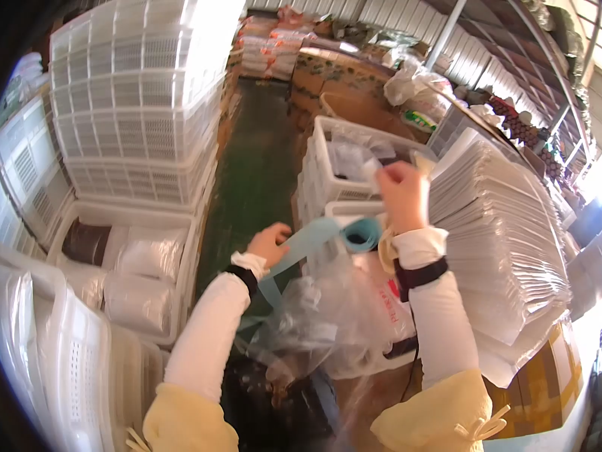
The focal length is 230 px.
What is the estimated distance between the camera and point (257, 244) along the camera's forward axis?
425 mm

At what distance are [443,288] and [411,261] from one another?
0.055m

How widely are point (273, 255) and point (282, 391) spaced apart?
23.9 centimetres

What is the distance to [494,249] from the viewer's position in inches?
10.26

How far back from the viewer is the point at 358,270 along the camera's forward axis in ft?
1.469

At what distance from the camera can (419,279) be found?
267mm

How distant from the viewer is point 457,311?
0.223m

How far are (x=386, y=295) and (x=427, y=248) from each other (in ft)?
0.595

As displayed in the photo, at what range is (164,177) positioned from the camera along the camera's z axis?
0.613 metres

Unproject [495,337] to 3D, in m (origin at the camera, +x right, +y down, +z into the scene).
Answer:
(0.248, 0.147, 0.194)

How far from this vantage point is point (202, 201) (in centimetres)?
87.4

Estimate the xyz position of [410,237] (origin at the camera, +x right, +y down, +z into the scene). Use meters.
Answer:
(0.131, 0.014, 0.256)

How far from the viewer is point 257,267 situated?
1.220 ft

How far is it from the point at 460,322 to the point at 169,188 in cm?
78.4

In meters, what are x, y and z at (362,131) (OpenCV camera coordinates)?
(0.244, -0.390, 0.868)

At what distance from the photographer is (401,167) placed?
0.963 feet
